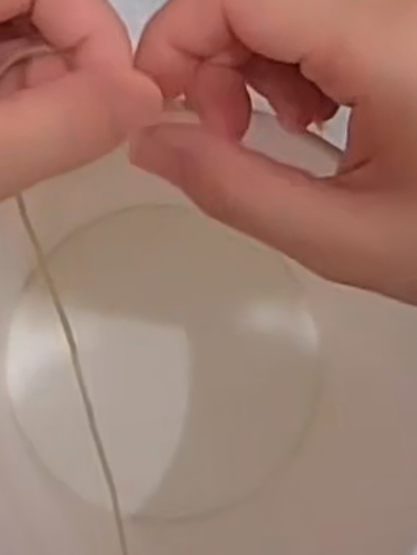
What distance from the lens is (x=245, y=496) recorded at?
1.265ft

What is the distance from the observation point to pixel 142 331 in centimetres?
38.4

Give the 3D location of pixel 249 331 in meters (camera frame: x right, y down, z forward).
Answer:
(0.017, 0.023, 0.391)

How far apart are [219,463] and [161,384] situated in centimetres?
4.1

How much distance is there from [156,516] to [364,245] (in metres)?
0.195

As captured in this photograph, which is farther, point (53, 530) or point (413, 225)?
point (53, 530)

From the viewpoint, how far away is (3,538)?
0.984 feet

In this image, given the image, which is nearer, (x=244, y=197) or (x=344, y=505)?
(x=244, y=197)

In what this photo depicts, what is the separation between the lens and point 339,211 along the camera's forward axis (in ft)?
0.742

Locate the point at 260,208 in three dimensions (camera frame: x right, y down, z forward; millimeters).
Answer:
(13, -17, 230)

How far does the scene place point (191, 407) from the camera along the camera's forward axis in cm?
38.6

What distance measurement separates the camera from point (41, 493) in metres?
0.340

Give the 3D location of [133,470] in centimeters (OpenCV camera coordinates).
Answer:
(-3.1, 7.9, 38.0)

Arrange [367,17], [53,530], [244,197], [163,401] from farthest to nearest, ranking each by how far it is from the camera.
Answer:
[163,401]
[53,530]
[244,197]
[367,17]

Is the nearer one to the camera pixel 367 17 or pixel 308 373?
pixel 367 17

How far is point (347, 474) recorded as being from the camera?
38.8 centimetres

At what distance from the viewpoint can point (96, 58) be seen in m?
0.217

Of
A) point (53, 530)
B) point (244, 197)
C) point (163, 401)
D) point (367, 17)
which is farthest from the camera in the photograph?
point (163, 401)

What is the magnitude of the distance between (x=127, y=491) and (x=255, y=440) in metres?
0.057

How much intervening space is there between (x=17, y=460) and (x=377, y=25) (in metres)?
0.216

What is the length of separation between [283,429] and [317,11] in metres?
0.222

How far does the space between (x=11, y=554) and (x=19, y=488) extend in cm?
3.8

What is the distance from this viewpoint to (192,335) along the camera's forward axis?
387mm
